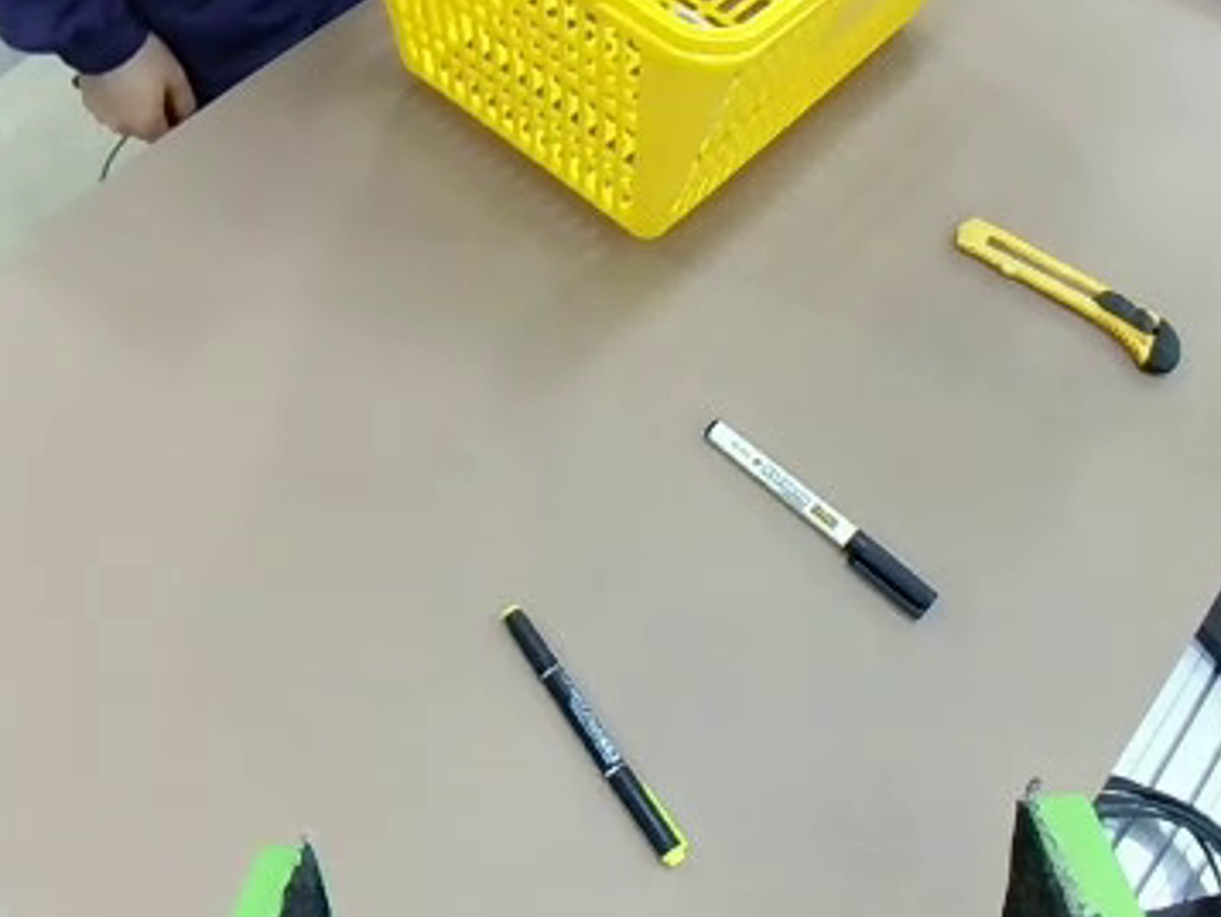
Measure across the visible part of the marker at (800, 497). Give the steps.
Physical span ≈ 13.7 cm
Opposite edges: (713, 421), (926, 608)
Span in the image = √((926 − 713)² + (608 − 421)²) = 283 px
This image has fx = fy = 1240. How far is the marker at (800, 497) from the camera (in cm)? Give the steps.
Depth = focal length × physical span ÷ span in the image = 1240 × 13.7 ÷ 283 = 60.0 cm
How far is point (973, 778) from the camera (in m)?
0.54
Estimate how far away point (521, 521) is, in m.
0.57
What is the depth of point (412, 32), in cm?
62.8
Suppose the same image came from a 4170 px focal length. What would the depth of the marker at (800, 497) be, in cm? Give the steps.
Depth = focal length × physical span ÷ span in the image = 4170 × 13.7 ÷ 283 = 201.9 cm
